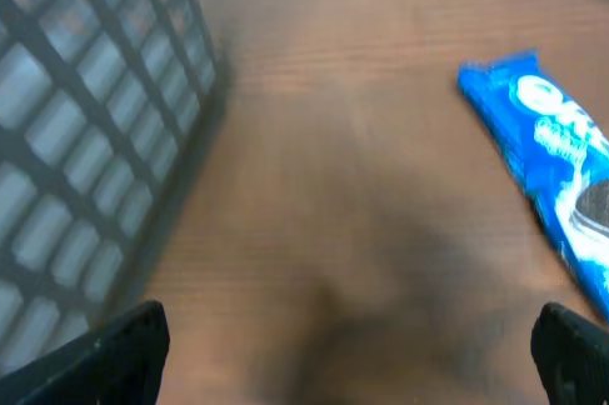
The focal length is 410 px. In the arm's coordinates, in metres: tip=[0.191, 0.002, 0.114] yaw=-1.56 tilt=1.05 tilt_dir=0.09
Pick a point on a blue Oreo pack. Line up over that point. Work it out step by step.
Blue Oreo pack: at (573, 174)
Where the gripper would land: (380, 390)
Gap right in the picture ≈ 0.110 m
Gap up in the picture ≈ 0.099 m
Picture right, in the arm's axes = (cos(yaw), sin(yaw)) = (cos(-1.56), sin(-1.56)) = (0.011, -1.000)
Picture up, in the arm's axes = (-sin(yaw), cos(yaw)) = (1.000, 0.011)
Move = gap right * picture right + gap up * picture up = 0.110 * (0.011, -1.000) + 0.099 * (1.000, 0.011) = (0.100, -0.109) m
New position = tip + move = (0.191, 0.002) + (0.100, -0.109) = (0.291, -0.107) m
Distance to move = sqrt(0.100^2 + (-0.109)^2) = 0.148 m
Lined up before the move (within 0.02 m)? 0.148 >= 0.02, so no
